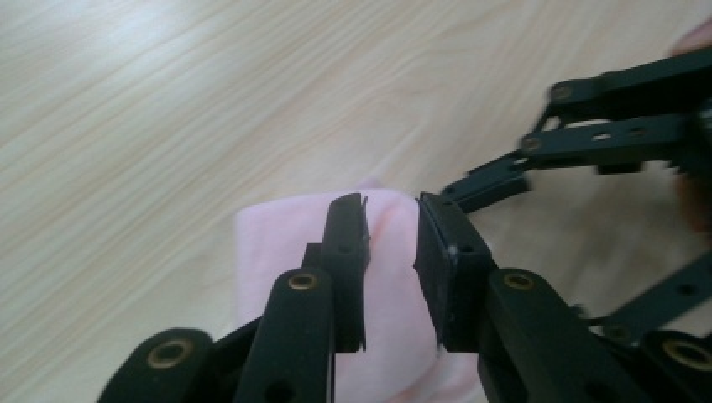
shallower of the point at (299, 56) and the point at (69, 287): the point at (69, 287)
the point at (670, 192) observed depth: 0.20 metres
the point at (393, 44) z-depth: 0.22 metres
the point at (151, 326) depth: 0.15 metres
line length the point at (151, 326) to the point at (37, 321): 0.04 metres
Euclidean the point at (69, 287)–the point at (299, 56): 0.16 metres
